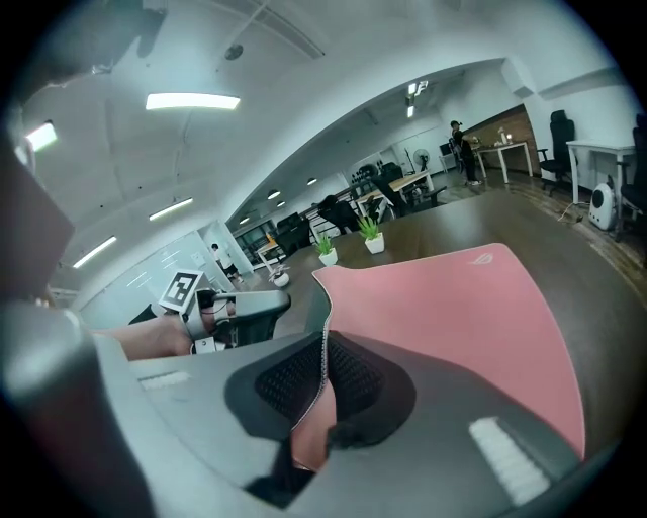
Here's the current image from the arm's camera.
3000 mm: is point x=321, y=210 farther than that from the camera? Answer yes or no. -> No
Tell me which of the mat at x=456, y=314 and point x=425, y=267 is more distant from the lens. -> Point x=425, y=267
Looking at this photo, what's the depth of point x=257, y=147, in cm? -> Approx. 269.6 cm
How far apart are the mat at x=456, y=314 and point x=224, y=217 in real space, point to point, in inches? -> Approx. 230.0 in
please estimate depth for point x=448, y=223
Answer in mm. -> Approx. 404 mm
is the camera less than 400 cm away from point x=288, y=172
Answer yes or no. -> No
